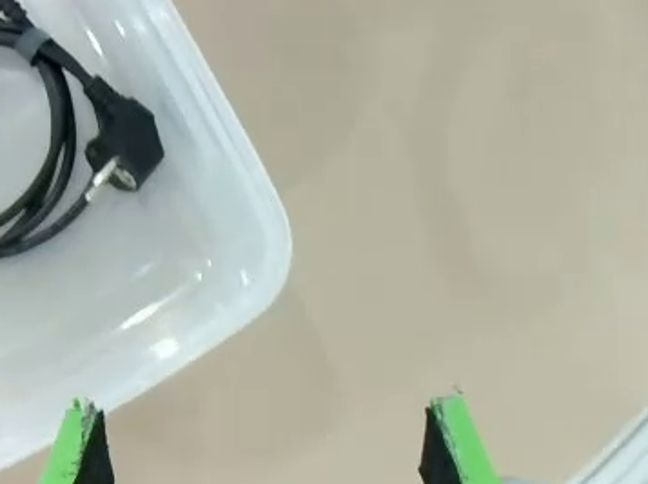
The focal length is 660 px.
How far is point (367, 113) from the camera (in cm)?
40.4
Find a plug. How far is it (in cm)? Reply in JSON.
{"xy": [129, 136], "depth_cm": 33.4}
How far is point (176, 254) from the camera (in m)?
0.37
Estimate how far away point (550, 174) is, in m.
0.42
